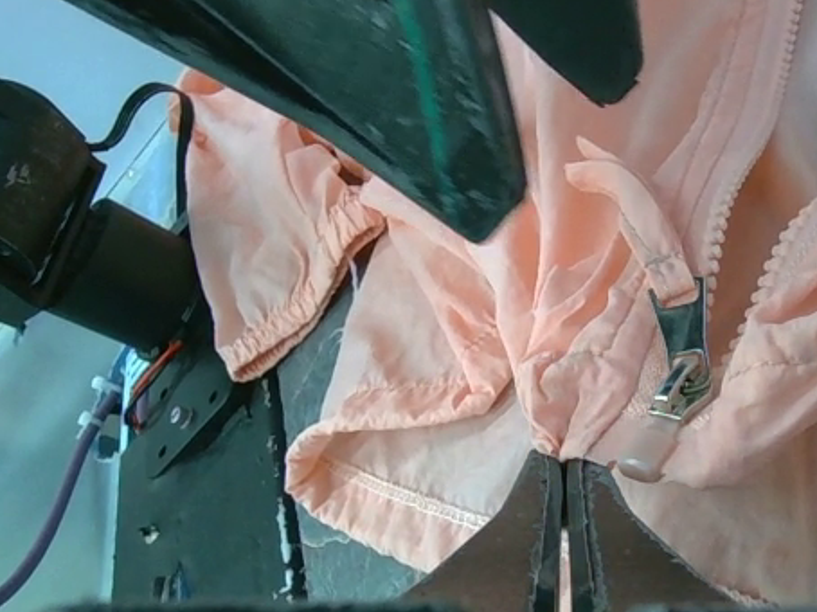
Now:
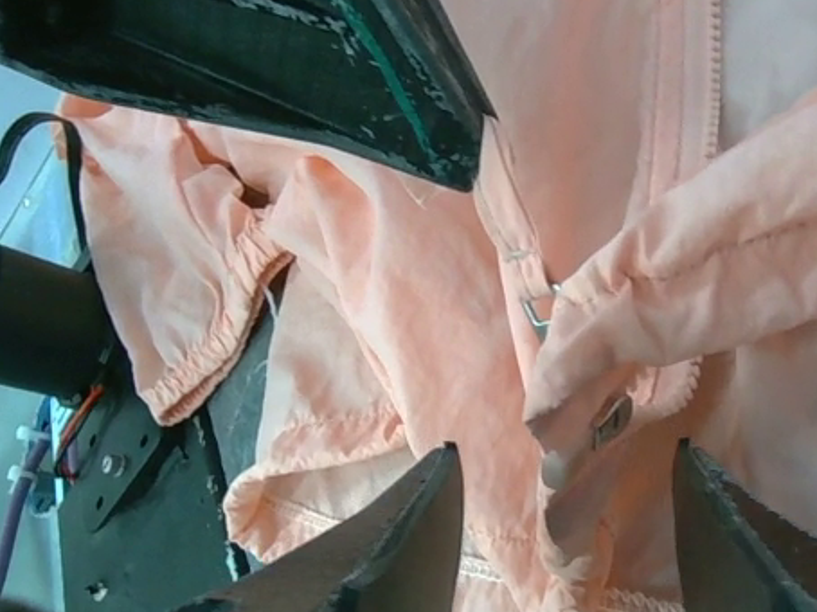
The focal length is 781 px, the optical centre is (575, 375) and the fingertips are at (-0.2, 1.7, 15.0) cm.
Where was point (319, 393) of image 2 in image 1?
[392, 361]
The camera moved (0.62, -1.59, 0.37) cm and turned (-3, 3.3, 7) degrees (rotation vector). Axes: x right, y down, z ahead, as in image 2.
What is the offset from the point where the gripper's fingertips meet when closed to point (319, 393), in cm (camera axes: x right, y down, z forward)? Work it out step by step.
Same point in image 1: (392, 361)
Lens distortion: small
Without the rotation = (392, 361) rotated by (3, -3.3, -7) degrees = (341, 345)
Parallax in y = 345 - 393 = -48 px
Pixels from centre = 345 - 375 = -30 px
Depth = (focal length · move down - pixels from centre · move ahead) / parallax = (781 · (-1.59) - (-30) · 0.37) / (-48) = (-1241.79 - (-11.1)) / (-48) = -1230.69 / (-48) = 25.6 cm
Right of the camera = (x - centre x) · depth / focal length = (319 - 575) · 25.6 / 781 = -8.4 cm
Down from the camera = (y - centre y) · depth / focal length = (393 - 375) · 25.6 / 781 = 0.6 cm
From the fingertips = (right, down, depth) - fingertips = (-8.4, 0.6, 25.6) - (-0.2, 1.7, 15.0) = (-8.2, -1.1, 10.6) cm
If I closed now, would that point be between the fingertips? no
